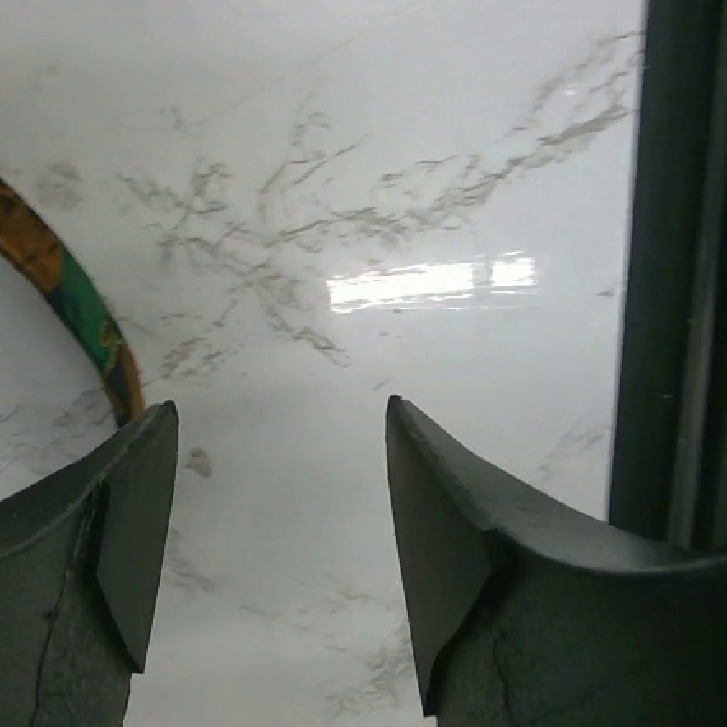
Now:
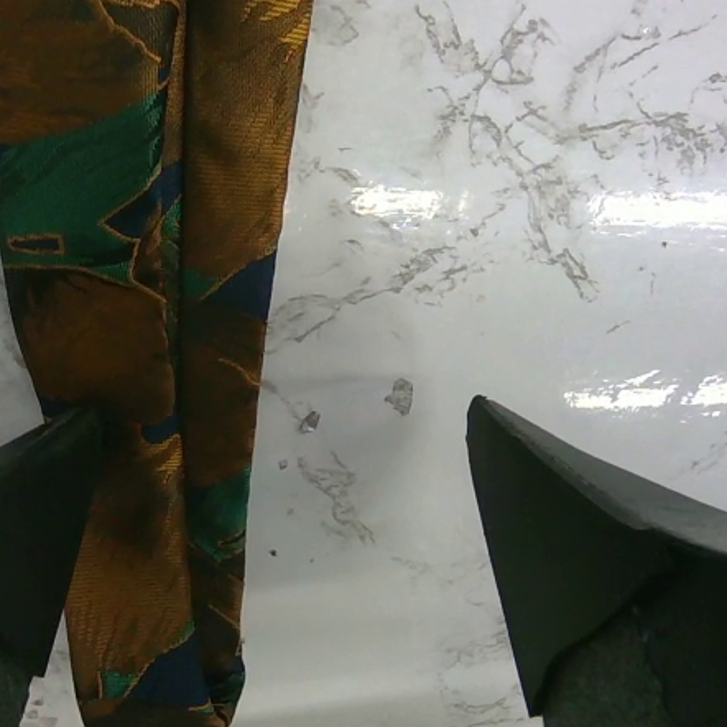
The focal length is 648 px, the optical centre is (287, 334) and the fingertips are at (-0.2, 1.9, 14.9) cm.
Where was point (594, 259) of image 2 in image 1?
[335, 331]
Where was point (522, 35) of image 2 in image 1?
[207, 176]
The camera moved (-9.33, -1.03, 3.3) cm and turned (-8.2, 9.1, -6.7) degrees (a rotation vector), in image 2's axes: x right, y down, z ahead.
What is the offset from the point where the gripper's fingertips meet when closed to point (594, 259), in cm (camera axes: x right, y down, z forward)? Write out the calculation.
Same point in image 1: (335, 331)
Lens distortion: small
Without the rotation = (335, 331) rotated by (8.2, -9.1, 6.7) degrees = (237, 237)
Disparity in x = 237 - 594 = -357 px
Pixels from centre = 237 - 287 = -50 px
Depth = (focal length * move right - pixels from centre * move ahead) / disparity = (648 * (-9.33) - (-50) * 3.3) / (-357) = (-6045.84 - (-165)) / (-357) = -5880.84 / (-357) = 16.5 cm
Right of the camera = (x - centre x) * depth / focal length = (594 - 287) * 16.5 / 648 = 7.8 cm
Down from the camera = (y - centre y) * depth / focal length = (259 - 334) * 16.5 / 648 = -1.9 cm
Offset = (right, down, depth) - fingertips = (7.8, -1.9, 16.5) - (-0.2, 1.9, 14.9) = (8.0, -3.8, 1.6) cm
Between the fingers? no
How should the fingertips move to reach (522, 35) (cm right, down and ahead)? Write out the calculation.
Same point in image 1: (207, 176)
Lens distortion: small
Without the rotation = (207, 176) rotated by (8.2, -9.1, 6.7) degrees = (119, 51)
Disparity in x = 119 - 522 = -403 px
Pixels from centre = 119 - 287 = -168 px
Depth = (focal length * move right - pixels from centre * move ahead) / disparity = (648 * (-9.33) - (-168) * 3.3) / (-403) = (-6045.84 - (-554.4)) / (-403) = -5491.44 / (-403) = 13.6 cm
Right of the camera = (x - centre x) * depth / focal length = (522 - 287) * 13.6 / 648 = 4.9 cm
Down from the camera = (y - centre y) * depth / focal length = (35 - 334) * 13.6 / 648 = -6.3 cm
Offset = (right, down, depth) - fingertips = (4.9, -6.3, 13.6) - (-0.2, 1.9, 14.9) = (5.1, -8.2, -1.3) cm
Between the fingers? no
